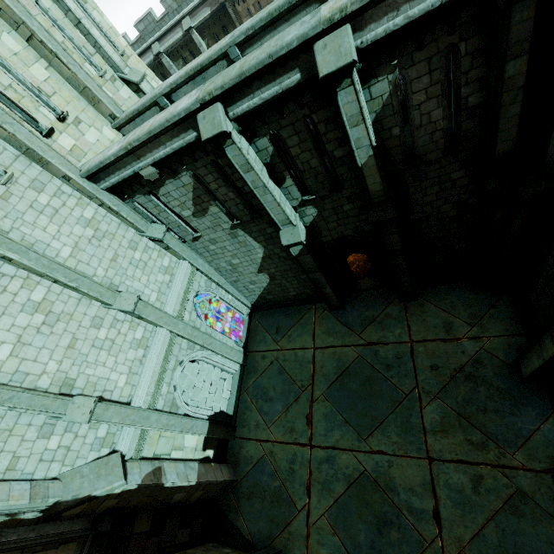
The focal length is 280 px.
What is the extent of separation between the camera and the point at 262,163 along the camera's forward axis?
333 inches

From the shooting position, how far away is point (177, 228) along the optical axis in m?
11.5

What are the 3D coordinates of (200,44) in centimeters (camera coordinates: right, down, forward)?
(-641, -1946, 2319)

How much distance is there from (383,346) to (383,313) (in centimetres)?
151

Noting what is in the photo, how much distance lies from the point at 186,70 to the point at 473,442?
15356mm

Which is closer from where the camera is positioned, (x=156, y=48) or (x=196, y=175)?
(x=196, y=175)

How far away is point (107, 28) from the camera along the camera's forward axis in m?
11.9

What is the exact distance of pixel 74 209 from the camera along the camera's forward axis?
925cm

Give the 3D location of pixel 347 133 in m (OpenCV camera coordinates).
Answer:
(1.76, -3.57, 6.91)

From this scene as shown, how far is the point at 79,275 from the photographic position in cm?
862

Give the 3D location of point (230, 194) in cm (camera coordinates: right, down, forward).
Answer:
(-161, -288, 965)

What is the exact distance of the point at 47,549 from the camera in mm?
7133

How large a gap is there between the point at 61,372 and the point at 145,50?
28196 mm

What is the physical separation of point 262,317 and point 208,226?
6.62m

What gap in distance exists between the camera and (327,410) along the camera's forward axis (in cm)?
1159

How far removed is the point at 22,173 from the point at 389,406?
14557mm

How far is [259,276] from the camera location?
45.1 feet

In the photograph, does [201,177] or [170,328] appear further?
[170,328]

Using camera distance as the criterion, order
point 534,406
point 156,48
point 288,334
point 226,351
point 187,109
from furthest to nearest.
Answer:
point 156,48 > point 288,334 > point 226,351 > point 534,406 > point 187,109

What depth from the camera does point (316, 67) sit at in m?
6.00

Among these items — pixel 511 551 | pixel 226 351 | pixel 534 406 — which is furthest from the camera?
pixel 226 351

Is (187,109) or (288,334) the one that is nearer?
(187,109)

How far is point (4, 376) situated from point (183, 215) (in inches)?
277
